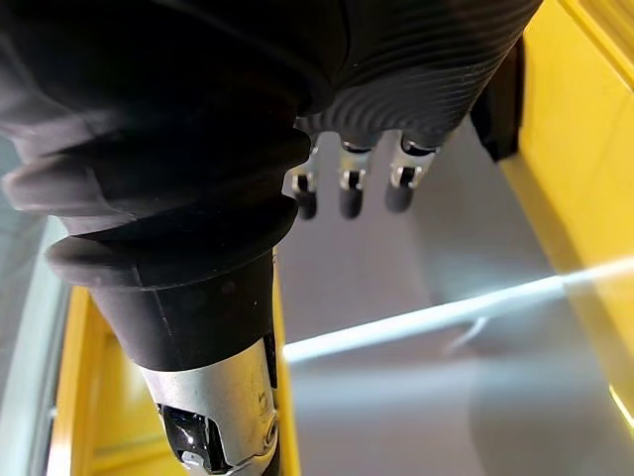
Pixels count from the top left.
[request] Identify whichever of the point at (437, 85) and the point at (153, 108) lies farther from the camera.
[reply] The point at (437, 85)
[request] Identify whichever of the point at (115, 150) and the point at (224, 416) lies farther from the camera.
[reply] The point at (224, 416)
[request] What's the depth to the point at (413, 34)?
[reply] 67 millimetres
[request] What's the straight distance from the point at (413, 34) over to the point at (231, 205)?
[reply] 56 millimetres
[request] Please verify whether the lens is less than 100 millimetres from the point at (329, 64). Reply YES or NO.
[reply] YES
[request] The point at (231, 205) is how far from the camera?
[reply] 62 millimetres
